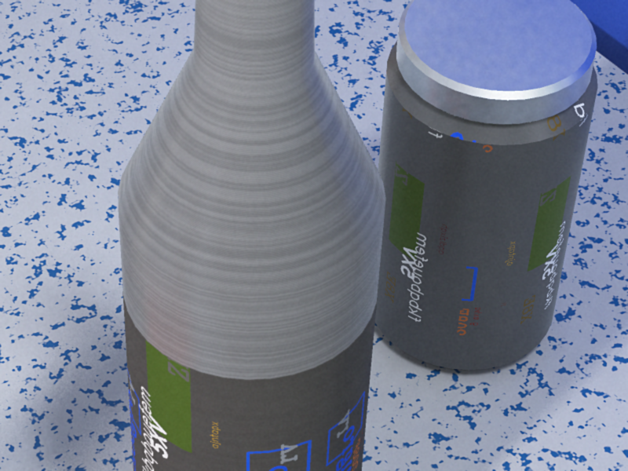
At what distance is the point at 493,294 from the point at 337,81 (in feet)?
0.638

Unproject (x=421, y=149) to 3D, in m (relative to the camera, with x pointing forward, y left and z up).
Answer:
(0.627, -0.038, 0.030)

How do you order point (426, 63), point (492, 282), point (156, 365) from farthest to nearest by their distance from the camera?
point (492, 282) → point (426, 63) → point (156, 365)

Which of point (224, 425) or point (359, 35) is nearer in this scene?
point (224, 425)

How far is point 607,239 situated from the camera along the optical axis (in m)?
0.759

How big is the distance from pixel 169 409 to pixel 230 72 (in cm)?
11.9

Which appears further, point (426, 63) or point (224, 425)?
point (426, 63)

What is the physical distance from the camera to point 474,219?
637 millimetres

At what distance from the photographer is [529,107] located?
605 millimetres

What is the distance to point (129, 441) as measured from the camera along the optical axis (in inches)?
26.47

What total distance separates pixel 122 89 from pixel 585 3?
238 millimetres

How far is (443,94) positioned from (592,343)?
158 millimetres

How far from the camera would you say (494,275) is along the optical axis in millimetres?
659

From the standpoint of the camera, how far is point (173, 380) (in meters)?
0.511

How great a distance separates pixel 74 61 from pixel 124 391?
203 mm

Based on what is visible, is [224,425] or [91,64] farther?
[91,64]

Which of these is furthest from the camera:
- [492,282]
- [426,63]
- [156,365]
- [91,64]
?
[91,64]

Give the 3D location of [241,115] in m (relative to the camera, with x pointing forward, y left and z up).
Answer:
(0.457, 0.019, 0.031)

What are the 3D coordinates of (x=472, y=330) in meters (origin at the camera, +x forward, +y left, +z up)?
(0.679, -0.061, -0.036)

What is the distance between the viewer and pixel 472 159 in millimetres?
618

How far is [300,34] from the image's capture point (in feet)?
1.470

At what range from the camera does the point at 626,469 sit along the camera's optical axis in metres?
0.671

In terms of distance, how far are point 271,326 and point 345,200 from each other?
0.040 metres
